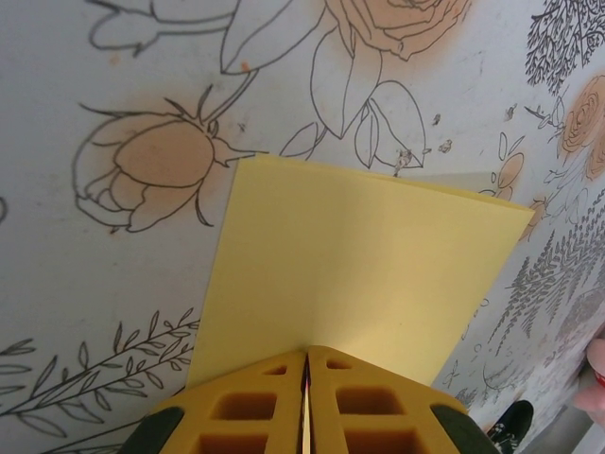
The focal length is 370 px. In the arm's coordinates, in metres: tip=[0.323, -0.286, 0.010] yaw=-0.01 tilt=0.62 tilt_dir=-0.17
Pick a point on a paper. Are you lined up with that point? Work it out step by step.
Paper: at (372, 267)
Going straight down, the gripper lands at: (303, 363)
Offset right in the picture ≈ 0.019 m
Offset up in the picture ≈ 0.024 m
Picture right, in the arm's axes = (cos(yaw), sin(yaw)) = (cos(-0.01), sin(-0.01)) = (1.000, -0.010)
Picture up, in the arm's axes = (-sin(yaw), cos(yaw)) = (0.010, 1.000)
Move = offset right × picture right + offset up × picture up = 0.019 × (1.000, -0.010) + 0.024 × (0.010, 1.000) = (0.019, 0.024) m
New position = tip + move = (0.323, -0.286) + (0.019, 0.024) = (0.342, -0.262) m
Length of the move = √(0.019² + 0.024²) = 0.031 m
Lined up (within 0.02 m)? 0.031 ≥ 0.02, so no
